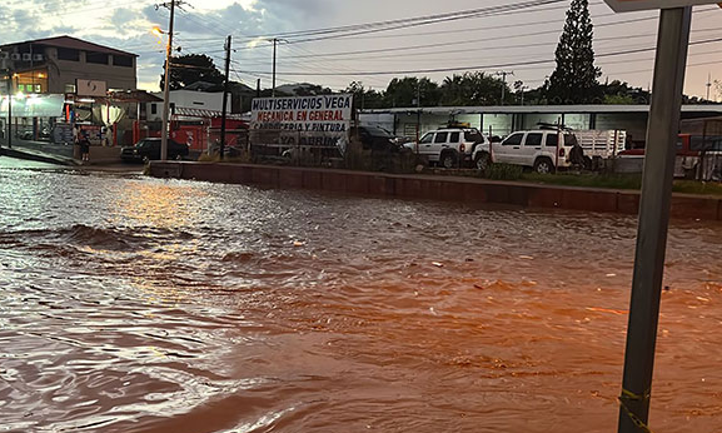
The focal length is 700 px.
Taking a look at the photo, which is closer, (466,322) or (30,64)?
(466,322)

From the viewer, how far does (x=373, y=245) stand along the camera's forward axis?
11216 mm

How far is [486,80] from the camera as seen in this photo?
7652cm

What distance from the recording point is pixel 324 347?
5.52 m

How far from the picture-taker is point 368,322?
250 inches

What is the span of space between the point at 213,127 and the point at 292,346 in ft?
133

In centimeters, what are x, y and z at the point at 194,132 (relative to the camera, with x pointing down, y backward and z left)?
(-547, -4526, 1079)

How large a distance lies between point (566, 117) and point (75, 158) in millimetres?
30495

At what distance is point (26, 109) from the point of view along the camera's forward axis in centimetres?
5780

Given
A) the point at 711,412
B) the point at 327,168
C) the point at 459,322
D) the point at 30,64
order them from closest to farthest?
the point at 711,412, the point at 459,322, the point at 327,168, the point at 30,64

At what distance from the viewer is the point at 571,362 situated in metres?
5.29

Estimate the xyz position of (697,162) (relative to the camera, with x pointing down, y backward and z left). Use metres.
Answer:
(-1.60, -20.77, -9.90)

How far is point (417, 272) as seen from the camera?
29.5ft

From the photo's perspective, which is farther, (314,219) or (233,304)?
(314,219)

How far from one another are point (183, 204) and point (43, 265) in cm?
887

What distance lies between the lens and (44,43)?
222 feet

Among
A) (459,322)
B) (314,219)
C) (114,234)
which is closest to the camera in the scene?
(459,322)

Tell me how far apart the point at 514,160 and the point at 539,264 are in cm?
1640

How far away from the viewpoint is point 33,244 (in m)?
10.2

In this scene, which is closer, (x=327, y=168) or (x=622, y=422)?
(x=622, y=422)

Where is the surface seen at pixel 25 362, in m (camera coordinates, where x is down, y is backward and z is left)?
(1.01, -4.78, 2.32)

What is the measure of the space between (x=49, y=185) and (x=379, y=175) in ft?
35.0

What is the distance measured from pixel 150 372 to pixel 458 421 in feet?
6.95
